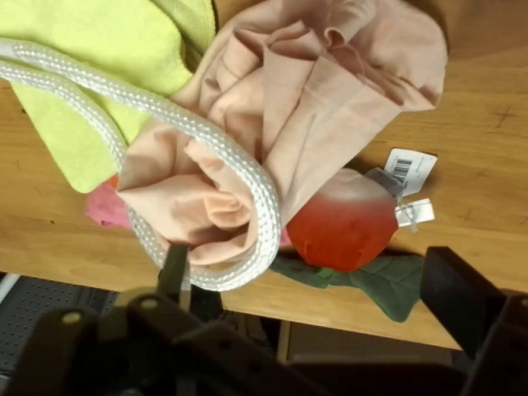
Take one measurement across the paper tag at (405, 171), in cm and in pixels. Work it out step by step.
True span ≈ 3.5 cm
Endpoints: (386, 162), (425, 181)
Apparent span = √((425 − 386)² + (181 − 162)²) = 43 px
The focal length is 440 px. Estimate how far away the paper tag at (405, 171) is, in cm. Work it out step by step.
Depth = focal length × true span / apparent span = 440 × 3.5 / 43 = 35.8 cm
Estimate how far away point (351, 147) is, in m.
0.275
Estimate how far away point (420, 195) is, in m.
0.355
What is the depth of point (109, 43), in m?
0.285
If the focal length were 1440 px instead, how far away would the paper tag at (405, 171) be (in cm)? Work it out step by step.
Depth = focal length × true span / apparent span = 1440 × 3.5 / 43 = 117.2 cm
